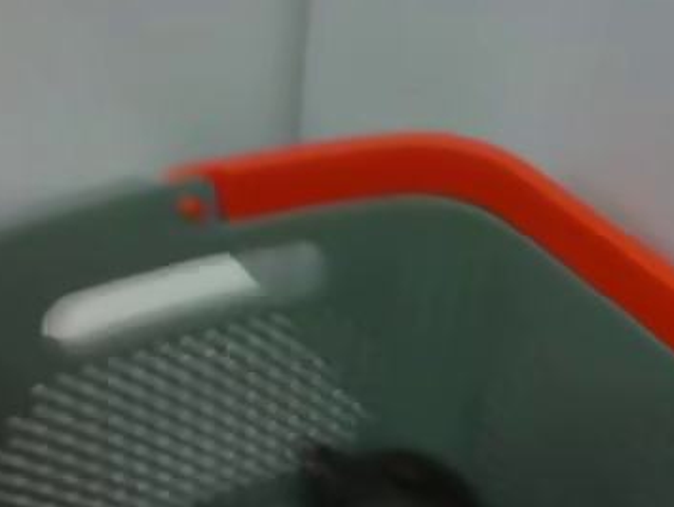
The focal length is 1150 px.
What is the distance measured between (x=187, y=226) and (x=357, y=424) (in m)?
0.154

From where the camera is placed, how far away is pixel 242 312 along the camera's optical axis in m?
0.459

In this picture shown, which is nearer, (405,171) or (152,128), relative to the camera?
(405,171)

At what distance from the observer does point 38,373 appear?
1.380ft

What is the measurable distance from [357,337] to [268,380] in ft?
0.140

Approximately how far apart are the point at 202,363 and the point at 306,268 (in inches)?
2.43

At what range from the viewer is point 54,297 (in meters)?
0.402

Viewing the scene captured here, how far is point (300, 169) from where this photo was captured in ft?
1.430

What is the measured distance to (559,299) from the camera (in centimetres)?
44.2

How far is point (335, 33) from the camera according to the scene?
660 millimetres

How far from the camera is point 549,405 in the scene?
466 mm

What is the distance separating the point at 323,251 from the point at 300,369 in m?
0.061

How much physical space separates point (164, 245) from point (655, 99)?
18.9cm

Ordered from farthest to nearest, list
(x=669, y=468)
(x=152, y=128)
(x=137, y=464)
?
1. (x=152, y=128)
2. (x=137, y=464)
3. (x=669, y=468)

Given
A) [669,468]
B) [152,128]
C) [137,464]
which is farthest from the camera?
[152,128]

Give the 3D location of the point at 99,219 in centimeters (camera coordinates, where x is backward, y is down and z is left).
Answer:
(-39.6, -1.2, 8.1)

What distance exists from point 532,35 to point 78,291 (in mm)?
219

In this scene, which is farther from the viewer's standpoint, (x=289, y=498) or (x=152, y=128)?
(x=152, y=128)

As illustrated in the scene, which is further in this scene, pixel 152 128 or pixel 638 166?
pixel 152 128

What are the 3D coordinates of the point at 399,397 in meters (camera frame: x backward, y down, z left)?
(-0.526, 0.066, -0.029)

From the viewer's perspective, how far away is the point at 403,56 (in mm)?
596

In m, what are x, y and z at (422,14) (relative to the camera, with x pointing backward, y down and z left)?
(-0.568, -0.119, -0.043)

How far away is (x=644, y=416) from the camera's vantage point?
0.419m
